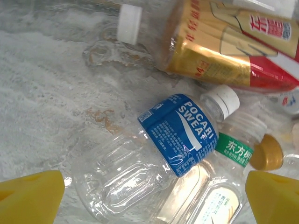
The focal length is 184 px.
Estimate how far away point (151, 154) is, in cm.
20.5
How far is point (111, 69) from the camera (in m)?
0.190
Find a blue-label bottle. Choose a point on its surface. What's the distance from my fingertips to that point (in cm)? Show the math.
Where the fingertips would meet: pixel (154, 181), depth ≈ 9.3 cm
Blue-label bottle: pixel (178, 135), depth ≈ 14.6 cm
Ahead = object depth − fingertip depth = 14.6 − 9.3 = 5.3 cm
Right of the fingertips ≈ 2.0 cm
Down from the fingertips ≈ -1.7 cm
Total distance = √(ahead² + right² + down²) = √(5.3² + 2.0² + (-1.7)²) = 5.9 cm
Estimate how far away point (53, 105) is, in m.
0.183
